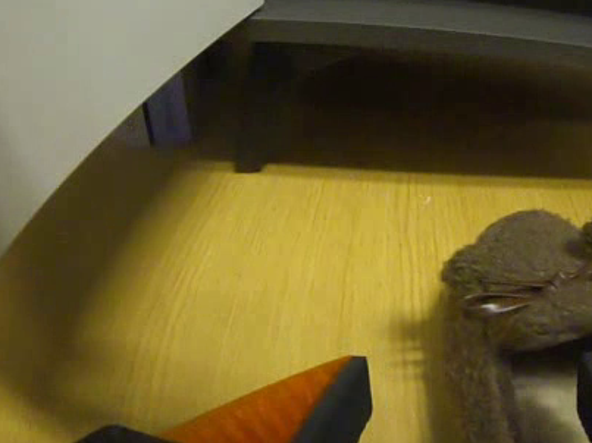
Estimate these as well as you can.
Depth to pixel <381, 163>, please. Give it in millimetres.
Looks like 346 millimetres.
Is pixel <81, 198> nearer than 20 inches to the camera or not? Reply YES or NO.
YES
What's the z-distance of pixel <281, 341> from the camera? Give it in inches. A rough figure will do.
I'd say 9 inches.
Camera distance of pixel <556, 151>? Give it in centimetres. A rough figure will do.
I'd estimate 34 centimetres.
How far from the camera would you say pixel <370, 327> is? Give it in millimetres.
I'd say 236 millimetres.
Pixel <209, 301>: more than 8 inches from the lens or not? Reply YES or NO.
YES
